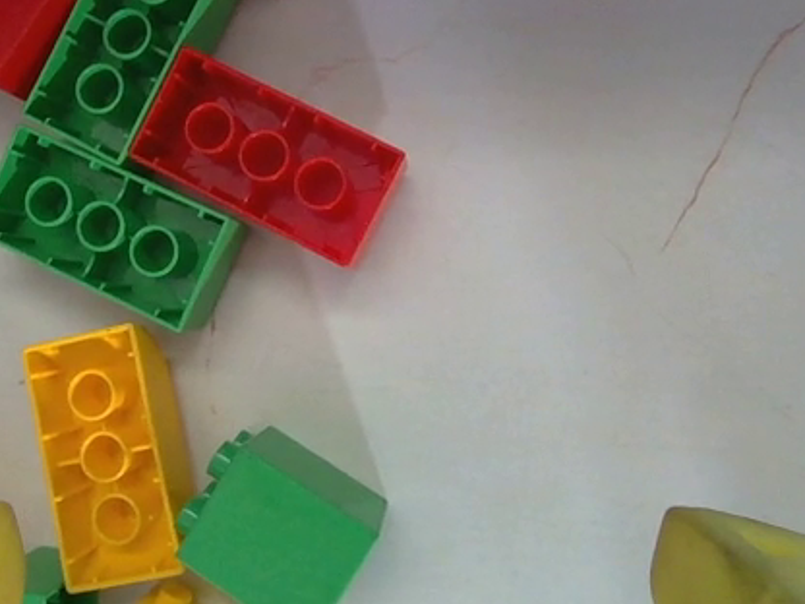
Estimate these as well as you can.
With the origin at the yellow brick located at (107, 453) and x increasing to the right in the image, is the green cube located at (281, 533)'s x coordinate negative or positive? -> positive
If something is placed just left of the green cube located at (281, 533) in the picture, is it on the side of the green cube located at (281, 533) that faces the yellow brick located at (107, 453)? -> yes
